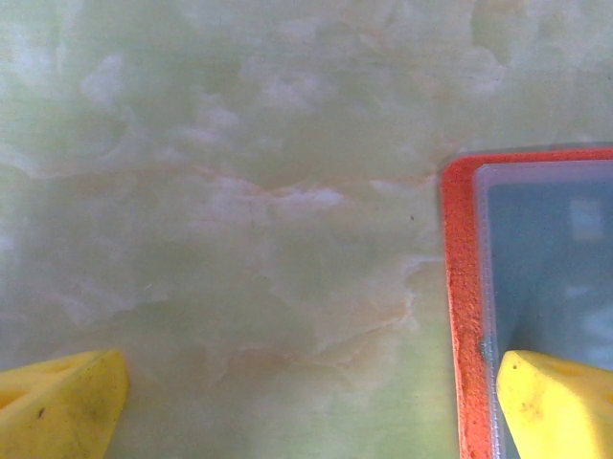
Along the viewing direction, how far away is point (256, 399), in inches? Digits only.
3.8

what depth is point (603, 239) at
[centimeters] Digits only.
9.9

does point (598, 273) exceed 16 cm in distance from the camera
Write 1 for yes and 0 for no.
0

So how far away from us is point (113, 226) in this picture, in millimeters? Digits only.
98

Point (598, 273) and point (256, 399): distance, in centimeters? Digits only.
9.6

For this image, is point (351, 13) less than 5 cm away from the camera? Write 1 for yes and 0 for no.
0

